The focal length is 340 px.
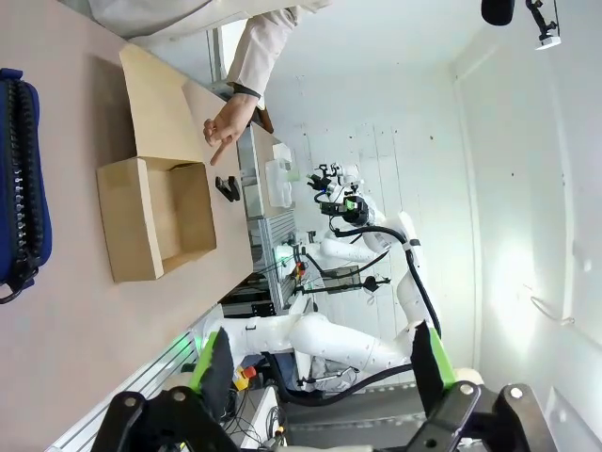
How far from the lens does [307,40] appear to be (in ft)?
7.941

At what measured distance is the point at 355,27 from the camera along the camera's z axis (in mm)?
2243

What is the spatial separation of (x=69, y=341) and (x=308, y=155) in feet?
10.425

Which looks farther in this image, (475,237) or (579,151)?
(475,237)

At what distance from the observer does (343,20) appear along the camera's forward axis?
212.3 centimetres

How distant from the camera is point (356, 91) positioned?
3.216 metres

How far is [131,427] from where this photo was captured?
0.253 feet

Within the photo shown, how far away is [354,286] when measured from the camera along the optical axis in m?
2.547

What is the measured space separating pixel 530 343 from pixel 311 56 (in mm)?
3044

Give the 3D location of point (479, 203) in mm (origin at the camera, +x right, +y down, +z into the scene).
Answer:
(1806, -279, 3133)

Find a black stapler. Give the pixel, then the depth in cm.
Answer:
(226, 190), 99.4 cm

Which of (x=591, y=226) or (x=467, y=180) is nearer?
(x=591, y=226)

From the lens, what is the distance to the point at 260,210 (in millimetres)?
2024

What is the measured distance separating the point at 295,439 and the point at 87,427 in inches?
128.64

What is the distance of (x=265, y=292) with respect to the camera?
7.793ft

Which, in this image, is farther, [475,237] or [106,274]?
[475,237]

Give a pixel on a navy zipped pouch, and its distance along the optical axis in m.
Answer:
[20, 180], 0.227 m

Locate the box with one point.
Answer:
(154, 216)

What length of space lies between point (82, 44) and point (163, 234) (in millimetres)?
395

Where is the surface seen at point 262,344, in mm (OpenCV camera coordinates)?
(-116, 340, 988)
